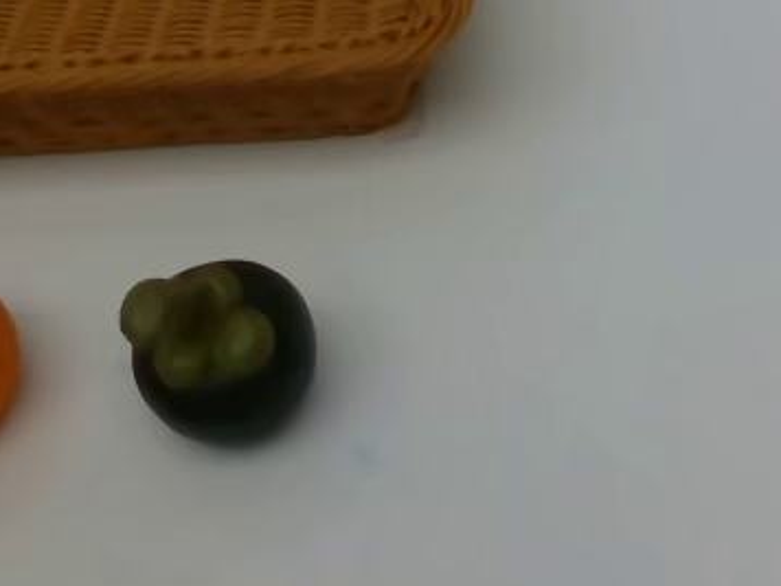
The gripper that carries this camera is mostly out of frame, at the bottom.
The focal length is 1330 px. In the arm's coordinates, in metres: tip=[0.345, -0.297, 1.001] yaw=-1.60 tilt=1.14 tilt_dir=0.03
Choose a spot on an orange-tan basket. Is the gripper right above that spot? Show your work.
Orange-tan basket: at (121, 82)
Spot straight below the gripper: below the picture
Gap right in the picture ~ -0.116 m
Gap up in the picture ~ 0.321 m
Picture right, in the arm's axes = (cos(yaw), sin(yaw)) = (cos(-1.60), sin(-1.60)) = (-0.029, -1.000)
Picture up, in the arm's axes = (-sin(yaw), cos(yaw)) = (1.000, -0.029)
Move = gap right * picture right + gap up * picture up = -0.116 * (-0.029, -1.000) + 0.321 * (1.000, -0.029) = (0.324, 0.107) m
Target = tip + move = (0.345, -0.297) + (0.324, 0.107) = (0.669, -0.190) m
Length of the move = sqrt(0.324**2 + 0.107**2) = 0.341 m
Lined up (within 0.02 m)? 0.341 >= 0.02, so no
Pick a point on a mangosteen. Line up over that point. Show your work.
Mangosteen: at (222, 347)
Spot straight below the gripper: below the picture
Gap right in the picture ~ -0.072 m
Gap up in the picture ~ 0.198 m
Picture right, in the arm's axes = (cos(yaw), sin(yaw)) = (cos(-1.60), sin(-1.60)) = (-0.029, -1.000)
Picture up, in the arm's axes = (-sin(yaw), cos(yaw)) = (1.000, -0.029)
Move = gap right * picture right + gap up * picture up = -0.072 * (-0.029, -1.000) + 0.198 * (1.000, -0.029) = (0.200, 0.066) m
Target = tip + move = (0.345, -0.297) + (0.200, 0.066) = (0.545, -0.231) m
Length of the move = sqrt(0.200**2 + 0.066**2) = 0.211 m
Lined up already (within 0.02 m)? 0.211 >= 0.02, so no
